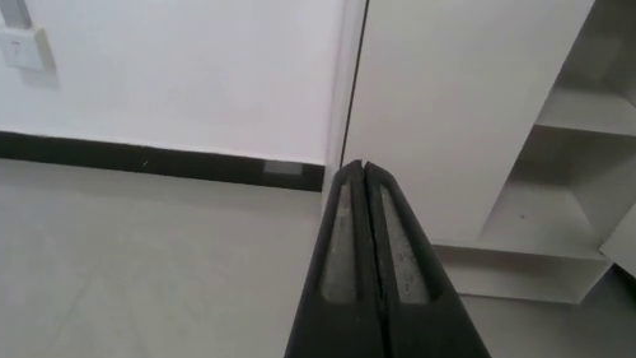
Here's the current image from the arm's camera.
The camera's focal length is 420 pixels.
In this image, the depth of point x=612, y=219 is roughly 0.615 metres.
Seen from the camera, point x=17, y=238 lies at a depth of 0.693 metres.
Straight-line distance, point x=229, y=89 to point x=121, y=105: 0.203 metres.
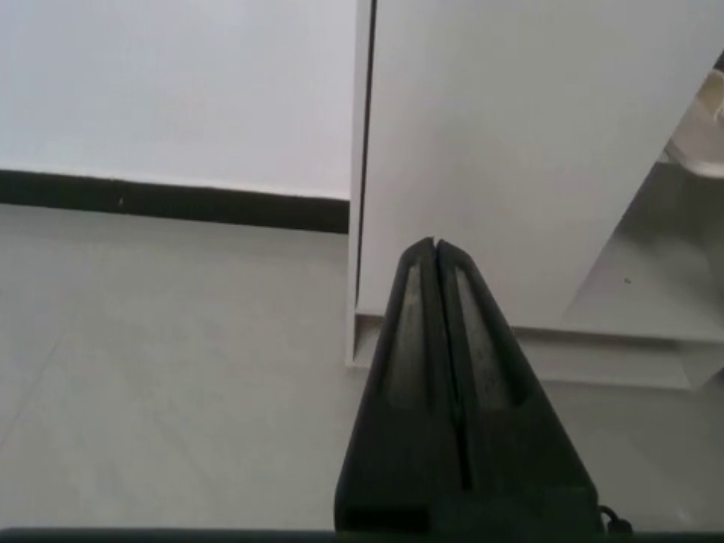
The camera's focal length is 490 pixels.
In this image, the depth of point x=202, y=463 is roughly 0.544 metres.
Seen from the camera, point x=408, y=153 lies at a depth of 0.371 metres.
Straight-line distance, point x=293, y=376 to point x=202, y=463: 0.139 metres.
